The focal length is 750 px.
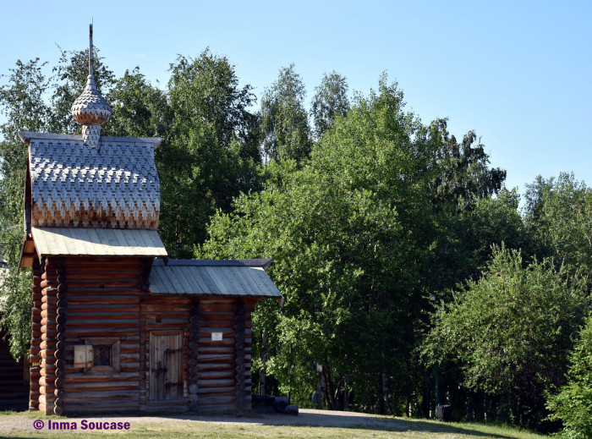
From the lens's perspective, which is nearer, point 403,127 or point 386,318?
point 386,318

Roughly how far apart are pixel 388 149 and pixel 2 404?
64.5 feet

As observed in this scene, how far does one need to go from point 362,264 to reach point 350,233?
1.48m

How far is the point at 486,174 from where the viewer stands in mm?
51812

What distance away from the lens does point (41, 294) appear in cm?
2195

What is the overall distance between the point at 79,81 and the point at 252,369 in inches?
621

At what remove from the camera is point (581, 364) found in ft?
86.3

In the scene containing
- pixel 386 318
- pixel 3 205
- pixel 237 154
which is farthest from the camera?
pixel 237 154

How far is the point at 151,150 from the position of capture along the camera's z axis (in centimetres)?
2306

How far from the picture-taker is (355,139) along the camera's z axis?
37.3m

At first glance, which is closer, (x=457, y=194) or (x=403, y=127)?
(x=403, y=127)

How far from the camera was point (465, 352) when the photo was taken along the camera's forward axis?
2917 cm

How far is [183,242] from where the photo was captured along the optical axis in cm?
4028

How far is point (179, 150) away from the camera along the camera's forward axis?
41250 mm

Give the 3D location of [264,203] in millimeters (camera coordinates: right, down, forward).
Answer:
(-1349, -683, 31812)

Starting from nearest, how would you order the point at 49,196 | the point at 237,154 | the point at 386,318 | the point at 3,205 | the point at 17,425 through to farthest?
the point at 17,425
the point at 49,196
the point at 386,318
the point at 3,205
the point at 237,154

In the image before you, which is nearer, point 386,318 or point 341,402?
point 386,318

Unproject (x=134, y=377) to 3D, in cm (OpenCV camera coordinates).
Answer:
(-442, 432, 2042)

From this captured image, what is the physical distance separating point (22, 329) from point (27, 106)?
10381 mm

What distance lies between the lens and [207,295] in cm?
2066

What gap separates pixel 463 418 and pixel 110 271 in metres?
20.5

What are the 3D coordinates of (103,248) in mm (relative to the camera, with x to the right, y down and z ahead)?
(-5149, 769, 20016)

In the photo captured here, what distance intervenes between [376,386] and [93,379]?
656 inches
